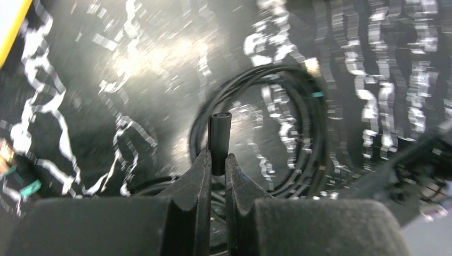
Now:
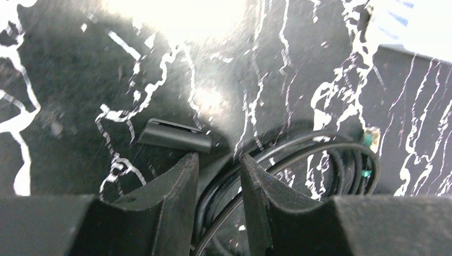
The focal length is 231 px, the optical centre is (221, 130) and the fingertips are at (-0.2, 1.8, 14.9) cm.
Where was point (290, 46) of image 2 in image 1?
[216, 15]
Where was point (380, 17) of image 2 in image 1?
out of view
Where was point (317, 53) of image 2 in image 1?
[236, 15]
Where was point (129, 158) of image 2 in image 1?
[129, 114]
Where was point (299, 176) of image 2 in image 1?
[264, 110]
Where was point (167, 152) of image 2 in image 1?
[153, 107]
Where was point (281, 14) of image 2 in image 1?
out of view
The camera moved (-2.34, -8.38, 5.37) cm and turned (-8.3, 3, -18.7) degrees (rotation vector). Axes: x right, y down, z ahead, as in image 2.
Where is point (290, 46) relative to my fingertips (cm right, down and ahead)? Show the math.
Same point in image 1: (216, 15)
Lens distortion: small
With the camera's turn undone = (216, 15) rotated by (8.3, -3, 18.7) degrees = (249, -26)
Parallax in y = -26 − 46 = -72 px
Pixels from centre = -26 − 130 = -156 px
Depth = (focal length × move down − pixels from centre × move ahead) / parallax = (231 × (-8.38) − (-156) × 5.37) / (-72) = (-1935.78 − (-837.72)) / (-72) = -1098.06 / (-72) = 15.3 cm
Right of the camera = (x − centre x) × depth / focal length = (290 − 221) × 15.3 / 231 = 4.6 cm
Down from the camera = (y − centre y) × depth / focal length = (46 − 130) × 15.3 / 231 = -5.6 cm
From the fingertips = (right, down, depth) − fingertips = (4.6, -5.6, 15.3) − (-0.2, 1.8, 14.9) = (4.8, -7.4, 0.4) cm
Between the fingers? no
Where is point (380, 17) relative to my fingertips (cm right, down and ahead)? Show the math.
Same point in image 1: out of view, so can't triangulate
Depth ≈ 15.7 cm
Right of the camera ≈ 11.0 cm
Down from the camera ≈ -7.8 cm
From the fingertips = (right, down, depth) − fingertips = (11.0, -7.8, 15.7) − (-0.2, 1.8, 14.9) = (11.2, -9.6, 0.8) cm
Between the fingers? no
